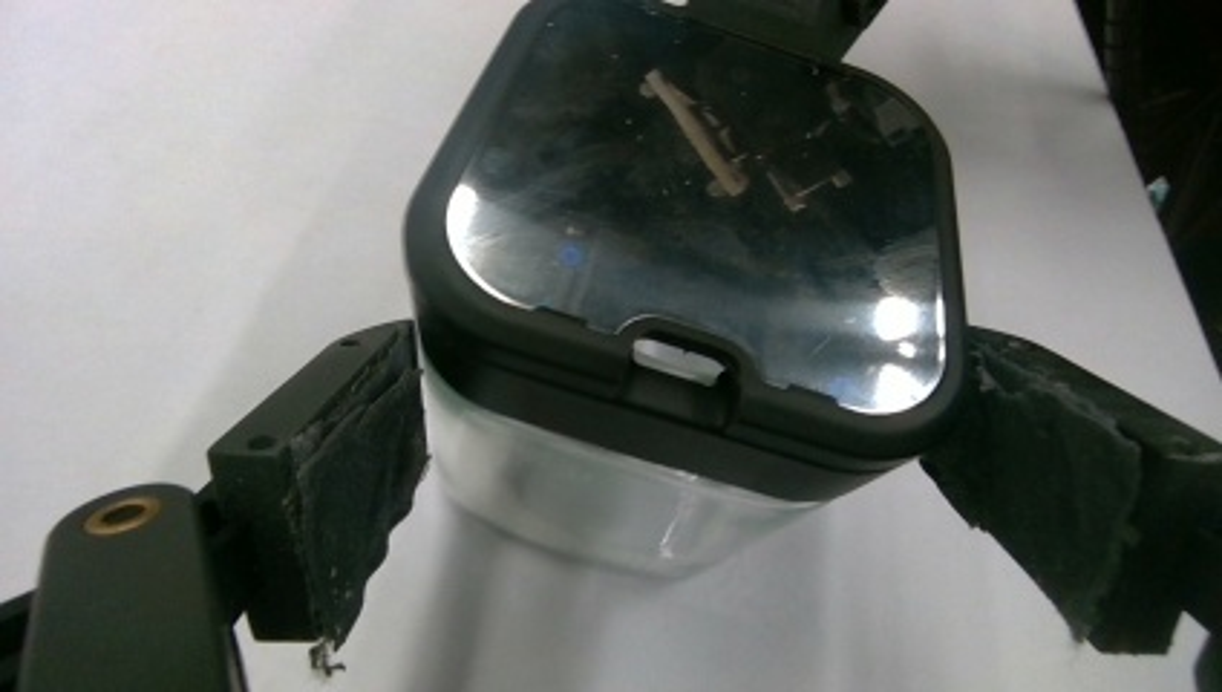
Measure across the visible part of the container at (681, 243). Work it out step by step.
True span ≈ 6.5 cm
Edge pixels: (407, 227), (962, 373)
Apparent span = √((962 − 407)² + (373 − 227)²) = 574 px
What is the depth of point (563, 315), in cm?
7.2
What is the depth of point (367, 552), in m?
0.077
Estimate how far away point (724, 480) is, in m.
0.083
